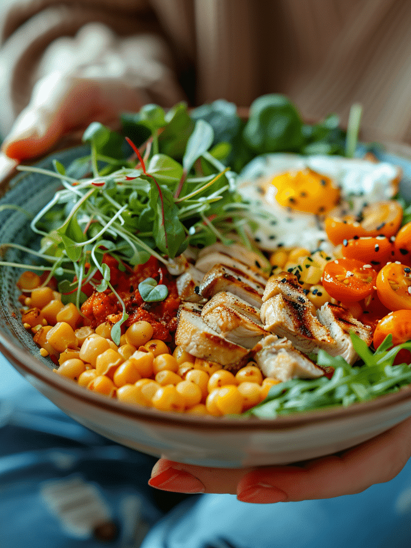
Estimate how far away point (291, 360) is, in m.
0.350
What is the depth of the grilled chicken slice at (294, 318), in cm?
36.3
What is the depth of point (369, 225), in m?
0.407
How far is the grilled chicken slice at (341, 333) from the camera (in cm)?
36.7
